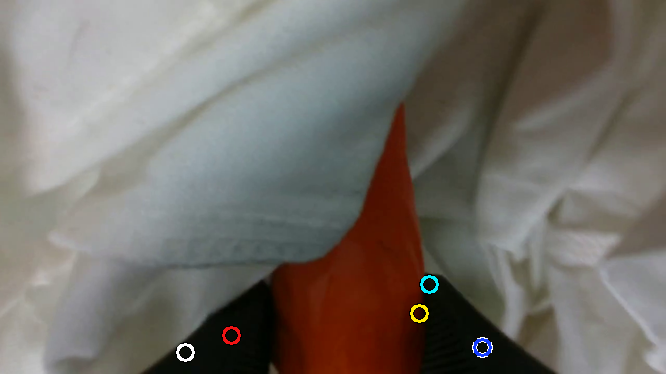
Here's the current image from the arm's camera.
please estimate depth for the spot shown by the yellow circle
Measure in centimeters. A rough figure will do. The depth is 10 cm.
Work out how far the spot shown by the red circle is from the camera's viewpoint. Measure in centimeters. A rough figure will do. About 9 cm from the camera.
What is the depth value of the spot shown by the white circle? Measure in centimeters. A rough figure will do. Looks like 8 cm.
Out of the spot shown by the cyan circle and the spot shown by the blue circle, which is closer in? The spot shown by the blue circle, it seems.
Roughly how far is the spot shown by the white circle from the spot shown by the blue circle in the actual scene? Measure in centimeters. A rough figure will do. Straight line: 5 cm.
